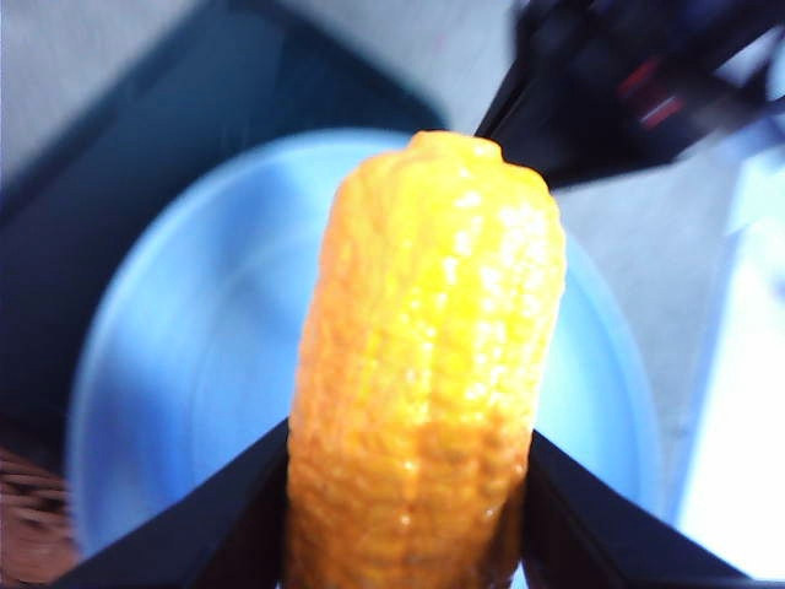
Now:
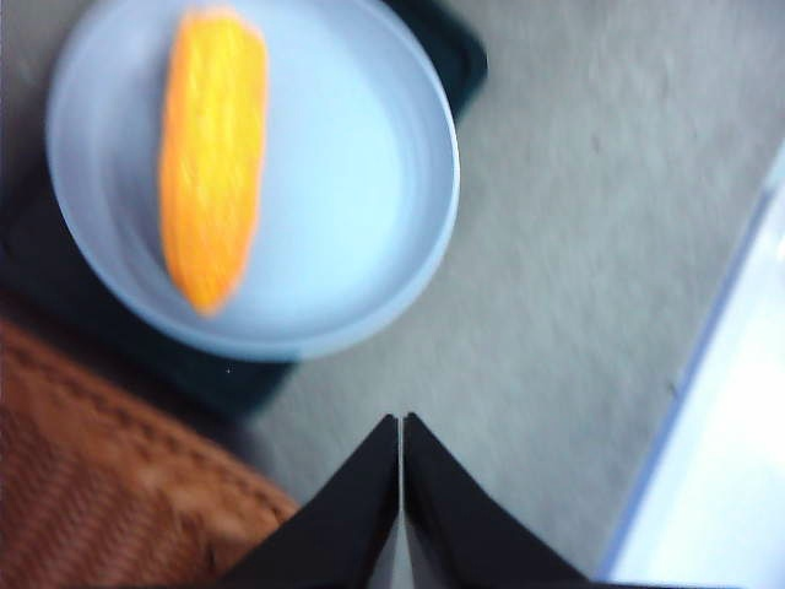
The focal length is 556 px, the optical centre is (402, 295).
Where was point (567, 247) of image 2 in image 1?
hidden
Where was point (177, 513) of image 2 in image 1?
out of view
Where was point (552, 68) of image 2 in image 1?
hidden
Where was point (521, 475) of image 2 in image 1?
hidden
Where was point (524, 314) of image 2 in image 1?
hidden
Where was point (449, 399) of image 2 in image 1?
hidden
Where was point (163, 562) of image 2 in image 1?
out of view
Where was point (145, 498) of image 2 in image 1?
out of view
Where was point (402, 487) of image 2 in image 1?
on the gripper
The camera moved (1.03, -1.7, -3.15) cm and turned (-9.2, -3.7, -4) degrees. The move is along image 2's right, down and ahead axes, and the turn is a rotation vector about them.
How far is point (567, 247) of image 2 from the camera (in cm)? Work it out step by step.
Same point in image 1: hidden, so can't triangulate
Estimated depth ≈ 35.9 cm
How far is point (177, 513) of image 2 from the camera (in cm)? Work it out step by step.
Same point in image 1: out of view, so can't triangulate
Estimated depth ≈ 27.3 cm
